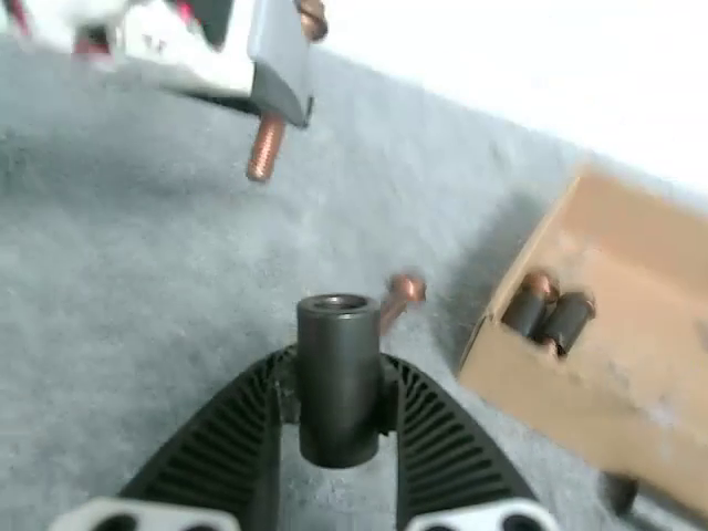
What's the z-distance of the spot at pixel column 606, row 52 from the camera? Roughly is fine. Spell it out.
forty-one centimetres
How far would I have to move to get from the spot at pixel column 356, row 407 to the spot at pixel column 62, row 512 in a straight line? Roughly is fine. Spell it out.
thirteen centimetres
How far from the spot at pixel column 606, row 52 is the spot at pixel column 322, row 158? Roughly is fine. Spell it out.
twenty-five centimetres
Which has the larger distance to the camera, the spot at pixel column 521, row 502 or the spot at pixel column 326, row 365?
the spot at pixel column 326, row 365
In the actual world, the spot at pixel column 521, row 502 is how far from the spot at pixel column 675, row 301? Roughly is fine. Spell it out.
twenty-eight centimetres
